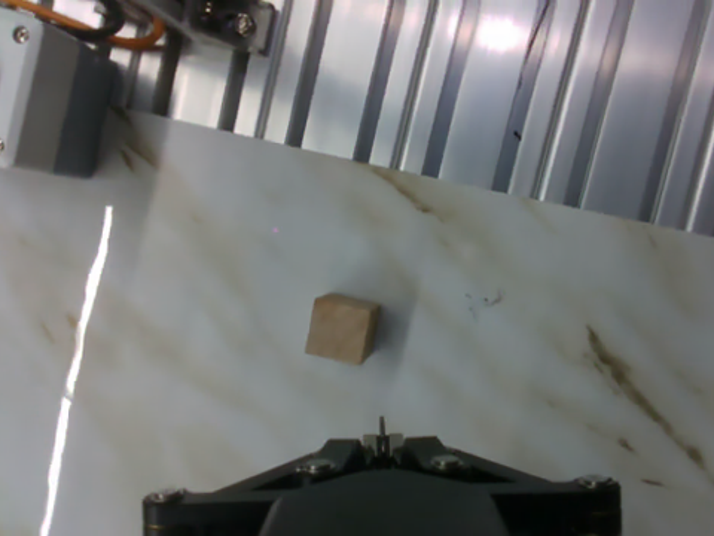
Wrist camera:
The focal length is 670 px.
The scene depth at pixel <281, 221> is 15.0 inches.
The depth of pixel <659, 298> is 13.9 inches.
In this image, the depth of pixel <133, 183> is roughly 15.4 inches.
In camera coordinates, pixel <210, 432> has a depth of 15.5 inches.
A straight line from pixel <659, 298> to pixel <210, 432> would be 10.3 inches long.
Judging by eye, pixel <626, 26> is 13.9 inches from the camera.
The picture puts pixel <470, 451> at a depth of 14.7 inches.
